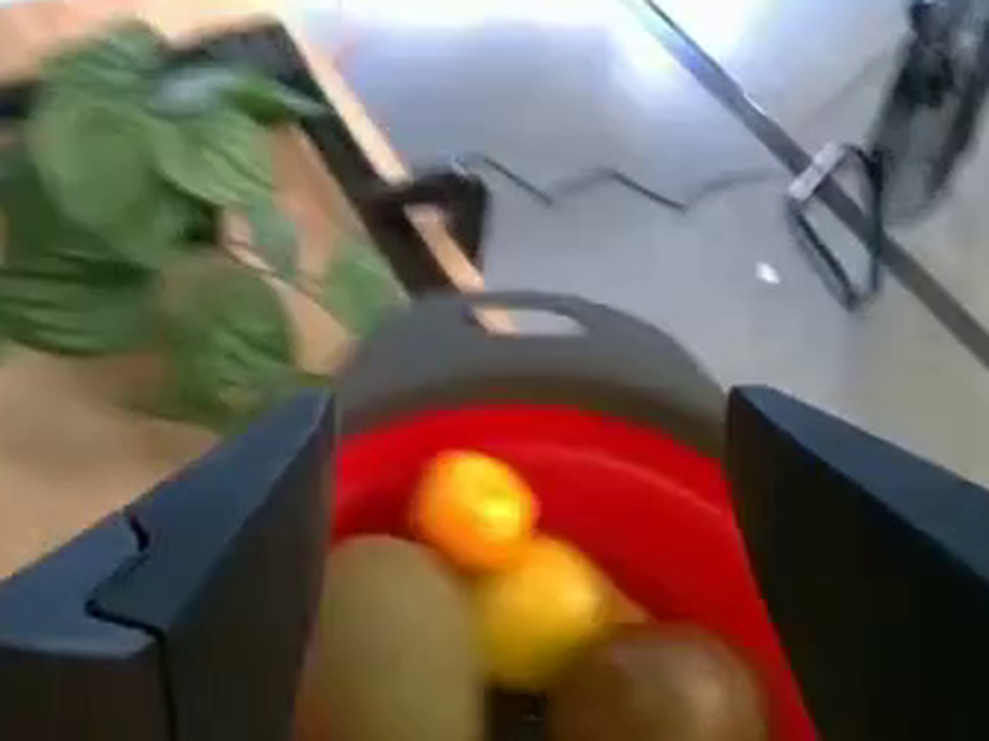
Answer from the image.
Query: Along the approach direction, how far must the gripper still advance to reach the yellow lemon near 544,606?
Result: 4.1 inches
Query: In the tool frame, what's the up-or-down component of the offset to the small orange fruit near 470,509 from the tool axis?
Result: 3.5 inches down
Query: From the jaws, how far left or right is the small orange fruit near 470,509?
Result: 0.3 inches to the left
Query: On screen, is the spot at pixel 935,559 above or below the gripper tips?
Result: below
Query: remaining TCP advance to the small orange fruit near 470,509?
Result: 4.4 inches
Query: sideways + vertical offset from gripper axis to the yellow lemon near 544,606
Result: 0.5 inches to the right, then 4.6 inches down
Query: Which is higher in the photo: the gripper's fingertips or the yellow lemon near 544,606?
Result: the gripper's fingertips
